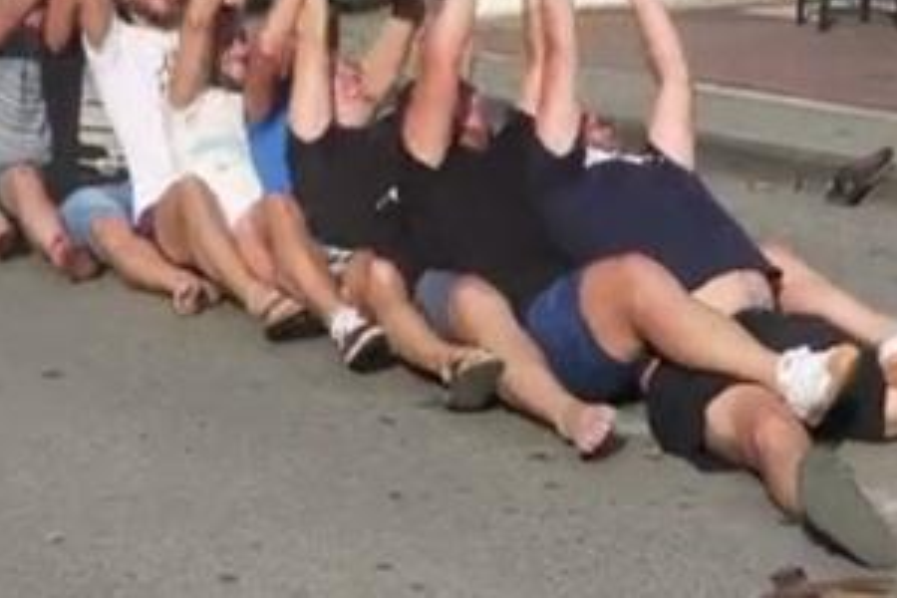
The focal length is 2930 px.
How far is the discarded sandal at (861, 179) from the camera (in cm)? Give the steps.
Edges: (887, 145), (834, 202)
True span ≈ 27.7 cm
Span in pixels = sqrt((887 - 834)^2 + (202 - 145)^2) = 78 px
Distance = focal length * true span / span in pixels = 2930 * 27.7 / 78 = 1040.5 cm
